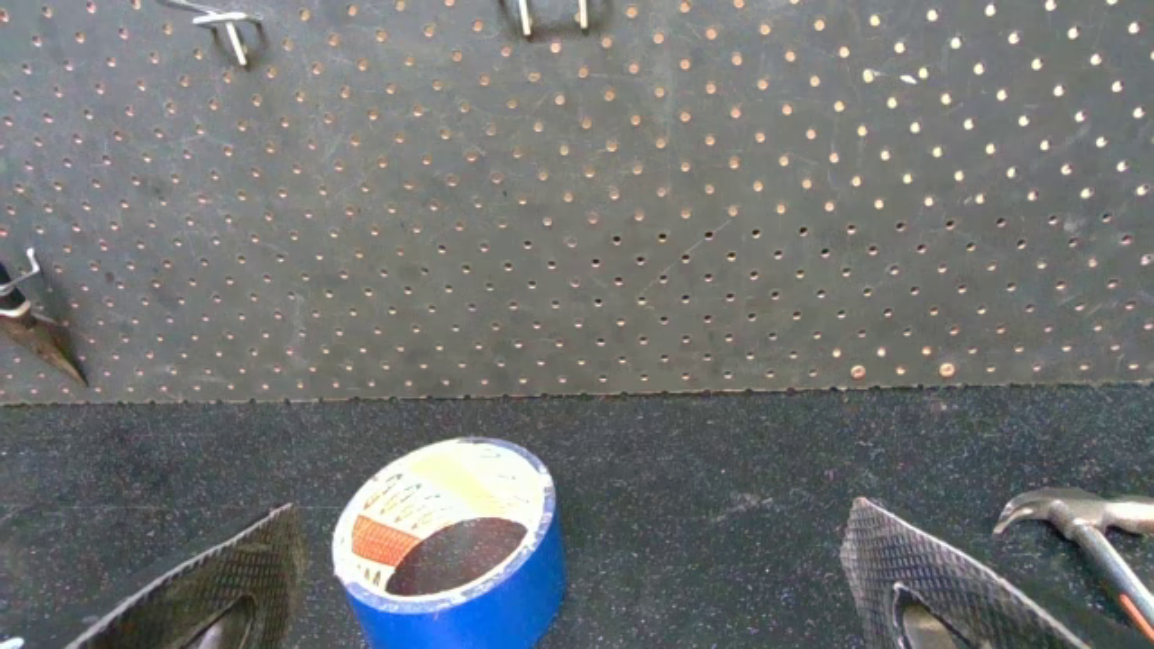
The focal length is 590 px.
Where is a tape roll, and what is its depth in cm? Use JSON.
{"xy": [446, 538], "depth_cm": 28.9}
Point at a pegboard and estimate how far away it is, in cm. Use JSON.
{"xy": [734, 195], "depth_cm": 31.3}
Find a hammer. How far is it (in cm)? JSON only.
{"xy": [1084, 514], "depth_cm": 25.1}
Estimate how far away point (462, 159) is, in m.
0.319
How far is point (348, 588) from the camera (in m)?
0.218
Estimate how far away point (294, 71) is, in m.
0.306
